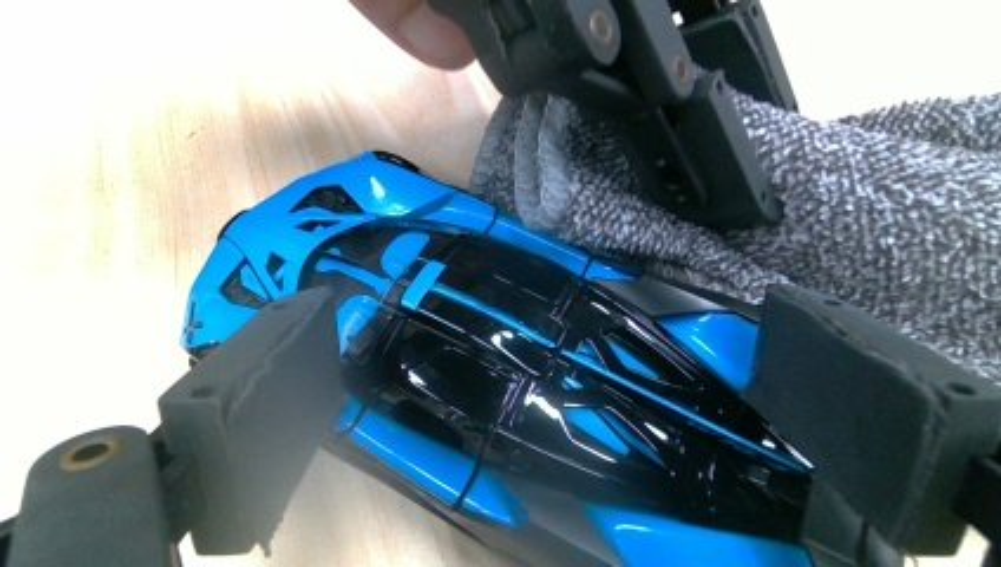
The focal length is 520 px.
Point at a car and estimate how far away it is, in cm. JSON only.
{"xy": [546, 412], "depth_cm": 8.8}
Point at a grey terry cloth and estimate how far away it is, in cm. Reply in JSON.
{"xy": [884, 176], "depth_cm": 10.3}
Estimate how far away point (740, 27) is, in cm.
10.6
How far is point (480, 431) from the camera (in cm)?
8.9
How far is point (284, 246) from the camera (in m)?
0.113
